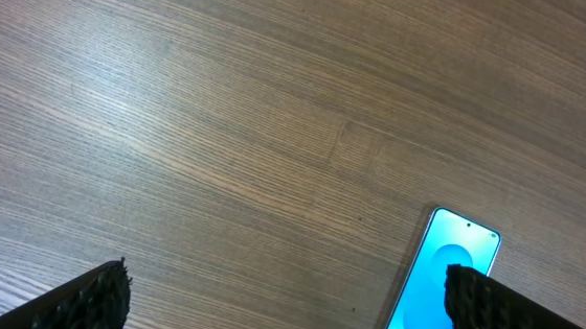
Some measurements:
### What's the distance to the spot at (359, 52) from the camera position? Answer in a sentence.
The spot at (359, 52) lies at roughly 30.9 centimetres from the camera.

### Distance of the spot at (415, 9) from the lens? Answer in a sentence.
The spot at (415, 9) appears at a camera distance of 31.7 centimetres.

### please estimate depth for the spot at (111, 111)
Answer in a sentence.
The spot at (111, 111) has a depth from the camera of 28.2 centimetres.

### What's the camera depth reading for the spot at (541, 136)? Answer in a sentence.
In camera coordinates, the spot at (541, 136) has a depth of 32.7 centimetres.

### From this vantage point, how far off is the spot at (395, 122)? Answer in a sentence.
As far as I can tell, the spot at (395, 122) is 31.0 centimetres from the camera.

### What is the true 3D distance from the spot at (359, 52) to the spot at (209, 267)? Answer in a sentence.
The straight-line distance between the spot at (359, 52) and the spot at (209, 267) is 23.1 centimetres.

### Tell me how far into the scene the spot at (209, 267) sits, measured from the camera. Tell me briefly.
The depth of the spot at (209, 267) is 28.6 centimetres.

